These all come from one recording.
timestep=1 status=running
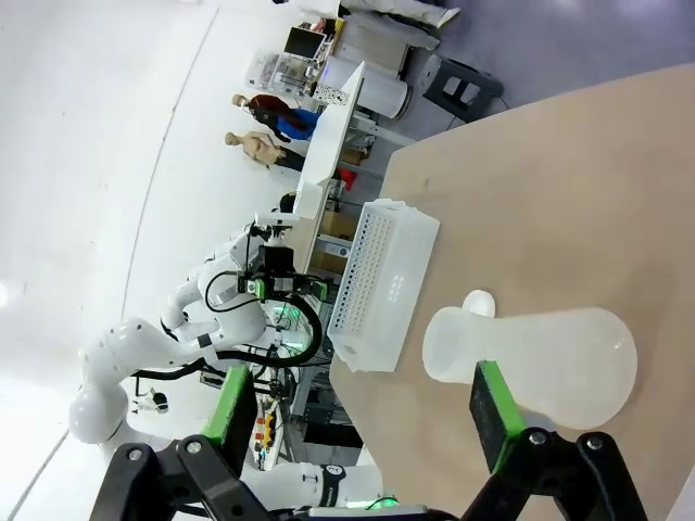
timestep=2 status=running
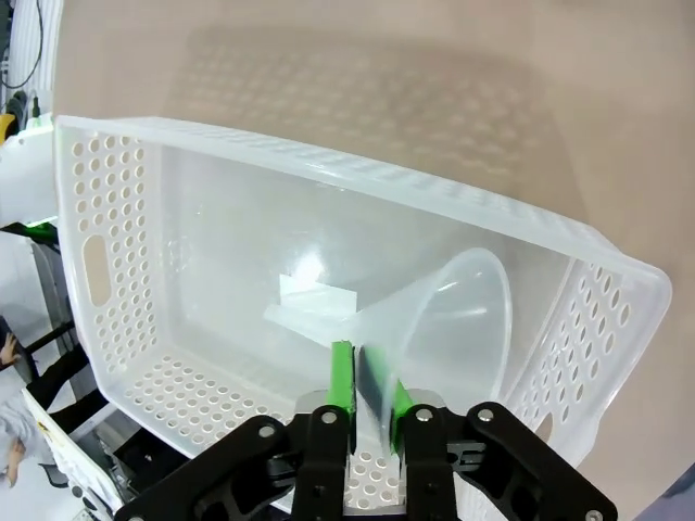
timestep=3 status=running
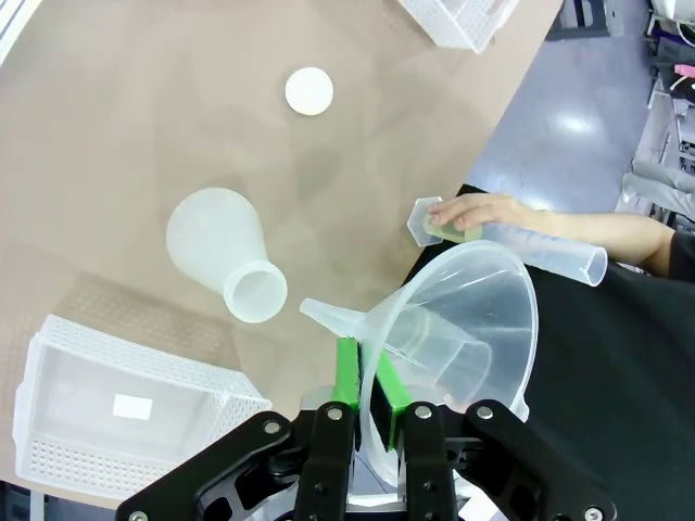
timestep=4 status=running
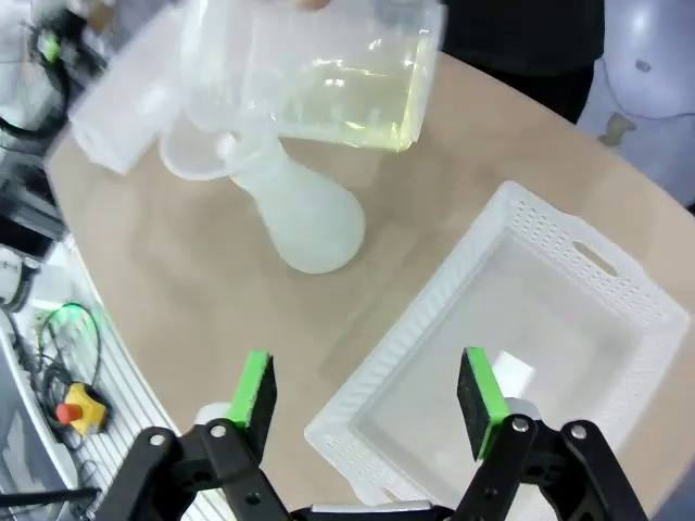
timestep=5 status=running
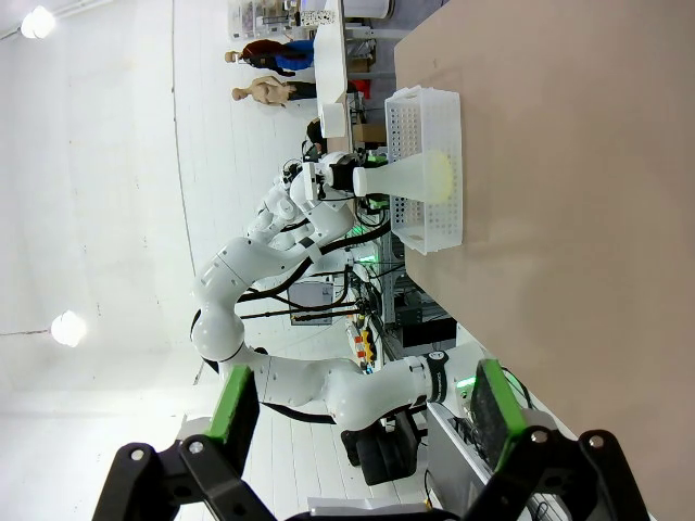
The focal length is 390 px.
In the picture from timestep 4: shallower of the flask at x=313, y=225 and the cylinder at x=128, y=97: The flask
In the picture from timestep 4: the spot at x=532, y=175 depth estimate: 40.2 cm
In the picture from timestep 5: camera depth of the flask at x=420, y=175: 64.8 cm
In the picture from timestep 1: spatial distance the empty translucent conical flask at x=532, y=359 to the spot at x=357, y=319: 60.2 cm
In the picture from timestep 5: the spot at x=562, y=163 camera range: 38.7 cm
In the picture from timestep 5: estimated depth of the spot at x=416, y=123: 78.8 cm
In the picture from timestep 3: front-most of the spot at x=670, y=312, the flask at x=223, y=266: The flask at x=223, y=266
